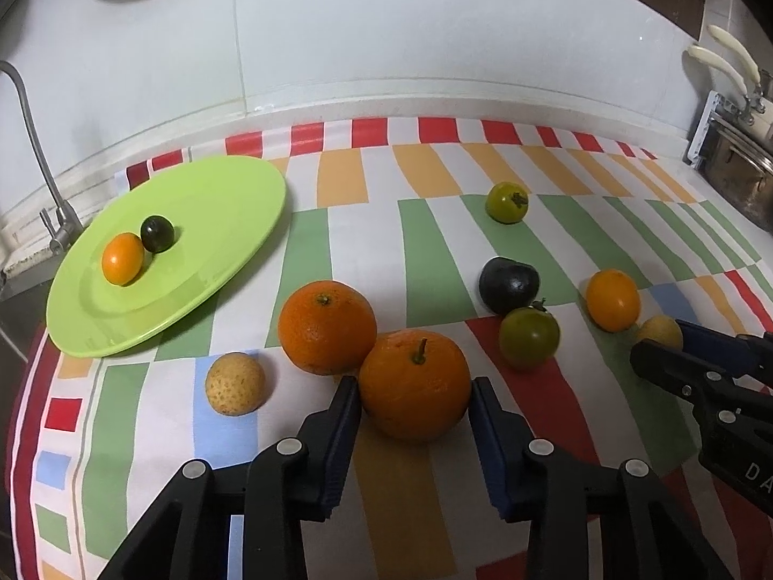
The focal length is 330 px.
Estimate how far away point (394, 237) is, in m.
0.204
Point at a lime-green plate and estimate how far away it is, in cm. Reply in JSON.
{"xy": [223, 204], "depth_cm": 21.8}
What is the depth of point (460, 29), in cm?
26.2
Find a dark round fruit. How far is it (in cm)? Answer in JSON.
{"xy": [157, 231], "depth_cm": 17.3}
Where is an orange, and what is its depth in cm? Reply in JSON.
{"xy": [413, 378], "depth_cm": 9.8}
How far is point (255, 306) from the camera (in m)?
0.162
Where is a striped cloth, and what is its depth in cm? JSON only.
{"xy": [416, 553], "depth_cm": 9.2}
